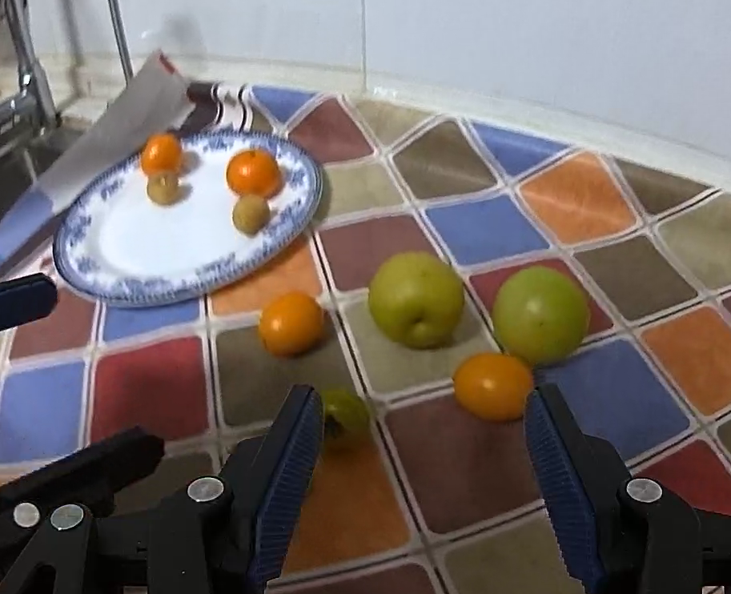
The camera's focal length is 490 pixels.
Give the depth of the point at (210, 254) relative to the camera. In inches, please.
12.6 in
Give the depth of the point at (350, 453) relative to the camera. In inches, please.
8.7 in
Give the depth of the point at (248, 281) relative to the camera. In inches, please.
12.0 in
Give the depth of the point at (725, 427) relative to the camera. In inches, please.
8.0 in
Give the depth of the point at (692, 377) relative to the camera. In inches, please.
9.0 in
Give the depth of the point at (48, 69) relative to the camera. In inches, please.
25.0 in
